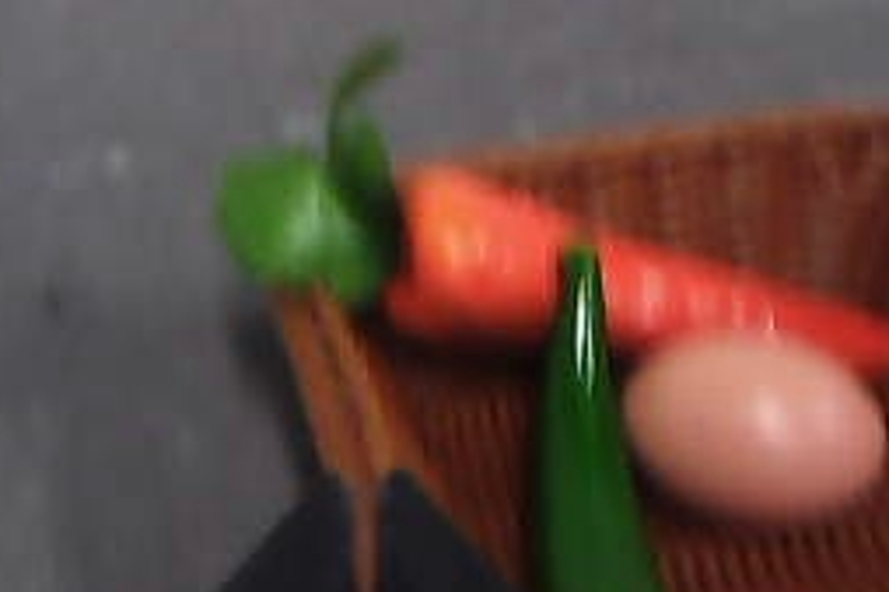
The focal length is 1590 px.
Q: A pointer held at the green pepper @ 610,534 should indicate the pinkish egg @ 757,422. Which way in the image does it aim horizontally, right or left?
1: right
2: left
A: 1
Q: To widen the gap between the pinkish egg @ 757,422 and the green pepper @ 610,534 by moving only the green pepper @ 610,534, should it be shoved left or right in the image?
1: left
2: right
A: 1
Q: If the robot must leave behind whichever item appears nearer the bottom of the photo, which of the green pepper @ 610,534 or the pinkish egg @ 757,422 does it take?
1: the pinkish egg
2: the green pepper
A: 1
